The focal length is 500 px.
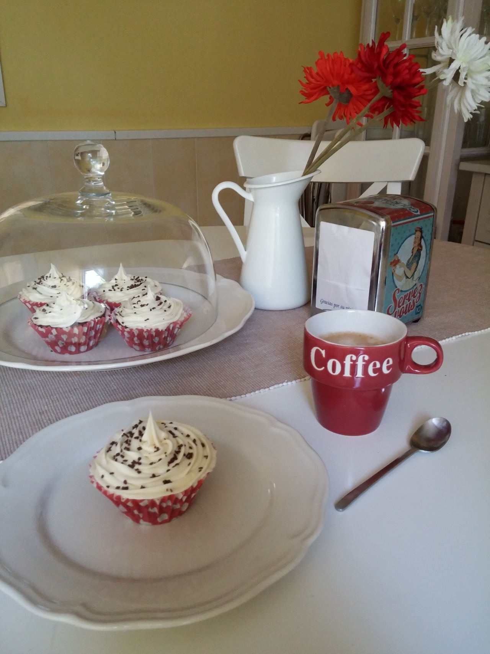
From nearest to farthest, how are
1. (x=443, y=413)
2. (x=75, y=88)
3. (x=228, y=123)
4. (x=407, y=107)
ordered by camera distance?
(x=443, y=413)
(x=407, y=107)
(x=75, y=88)
(x=228, y=123)

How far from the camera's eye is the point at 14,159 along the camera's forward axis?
1916 mm

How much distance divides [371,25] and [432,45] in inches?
15.7

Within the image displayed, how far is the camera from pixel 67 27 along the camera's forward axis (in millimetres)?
1824

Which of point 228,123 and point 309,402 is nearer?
point 309,402

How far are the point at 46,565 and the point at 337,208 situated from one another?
20.8 inches

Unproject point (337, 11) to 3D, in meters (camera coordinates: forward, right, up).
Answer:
(2.36, 0.43, 1.48)

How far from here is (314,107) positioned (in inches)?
96.8

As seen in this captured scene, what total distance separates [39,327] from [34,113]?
156 cm

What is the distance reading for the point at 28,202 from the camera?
85 cm

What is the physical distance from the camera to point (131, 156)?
2098 millimetres

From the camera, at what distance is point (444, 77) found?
2.03 ft

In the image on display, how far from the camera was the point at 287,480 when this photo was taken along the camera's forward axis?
409 mm

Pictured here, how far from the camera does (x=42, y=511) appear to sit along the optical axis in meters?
0.39

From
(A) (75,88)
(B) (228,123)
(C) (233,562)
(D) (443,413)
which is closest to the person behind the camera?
(C) (233,562)

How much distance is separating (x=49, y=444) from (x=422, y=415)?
1.21 feet

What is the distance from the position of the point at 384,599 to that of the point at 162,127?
2108mm

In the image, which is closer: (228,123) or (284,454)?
(284,454)

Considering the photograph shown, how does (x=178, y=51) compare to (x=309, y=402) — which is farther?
(x=178, y=51)

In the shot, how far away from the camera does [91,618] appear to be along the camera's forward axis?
293mm

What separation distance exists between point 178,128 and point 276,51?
1.91 feet

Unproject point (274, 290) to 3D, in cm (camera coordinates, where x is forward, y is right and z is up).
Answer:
(78, 5, 6)

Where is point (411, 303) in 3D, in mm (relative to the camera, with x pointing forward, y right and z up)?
(709, 235, 33)
